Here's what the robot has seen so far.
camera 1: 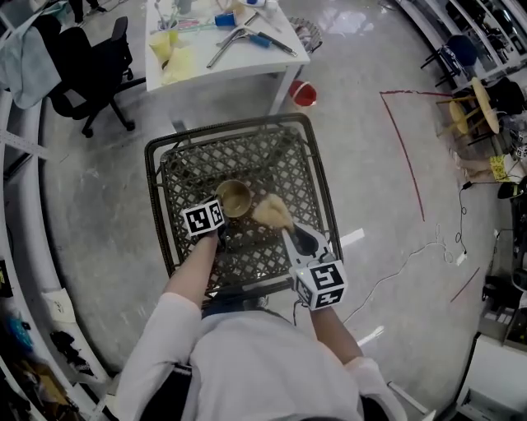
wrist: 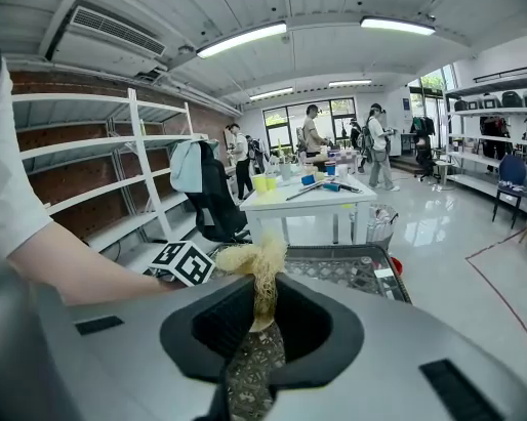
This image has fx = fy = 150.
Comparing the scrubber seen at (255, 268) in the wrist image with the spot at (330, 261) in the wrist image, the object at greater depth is the spot at (330, 261) in the wrist image.
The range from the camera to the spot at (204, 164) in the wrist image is 102.0 centimeters.
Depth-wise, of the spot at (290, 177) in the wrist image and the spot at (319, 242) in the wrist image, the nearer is the spot at (290, 177) in the wrist image.
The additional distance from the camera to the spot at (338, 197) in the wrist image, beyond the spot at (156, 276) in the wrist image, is 37.8 centimeters.
